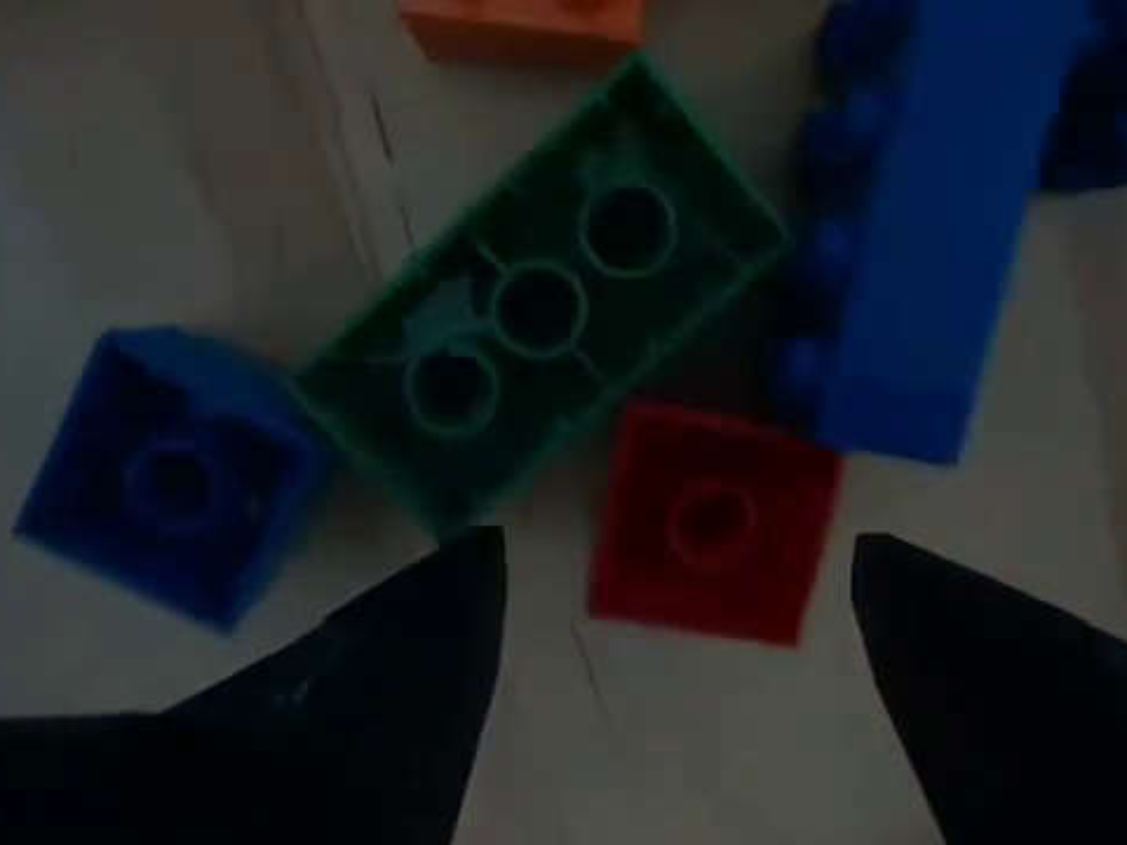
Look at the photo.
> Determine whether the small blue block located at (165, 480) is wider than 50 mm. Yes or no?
no
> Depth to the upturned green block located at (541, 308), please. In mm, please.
around 105 mm
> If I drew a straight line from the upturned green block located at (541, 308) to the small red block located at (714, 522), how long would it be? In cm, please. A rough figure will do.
around 4 cm
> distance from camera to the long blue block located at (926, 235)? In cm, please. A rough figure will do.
around 9 cm
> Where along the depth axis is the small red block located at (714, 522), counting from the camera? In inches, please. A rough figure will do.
around 4 in
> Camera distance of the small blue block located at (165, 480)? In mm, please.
around 106 mm
